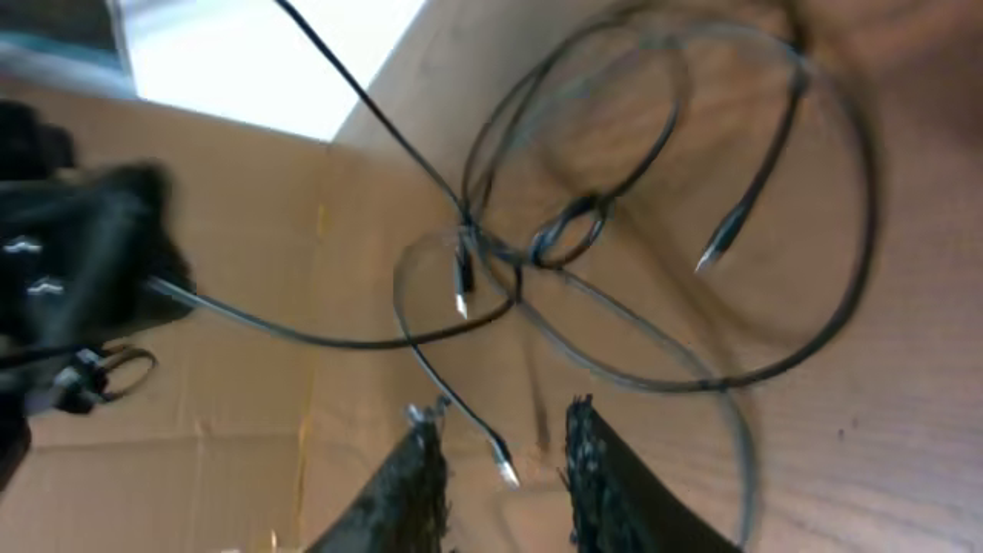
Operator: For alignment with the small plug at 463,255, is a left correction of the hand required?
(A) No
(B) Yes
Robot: (B)
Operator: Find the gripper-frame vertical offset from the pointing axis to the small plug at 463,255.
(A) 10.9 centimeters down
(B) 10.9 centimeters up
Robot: (A)
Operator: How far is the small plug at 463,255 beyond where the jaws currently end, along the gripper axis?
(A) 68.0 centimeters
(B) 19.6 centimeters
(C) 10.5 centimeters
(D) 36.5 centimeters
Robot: (D)
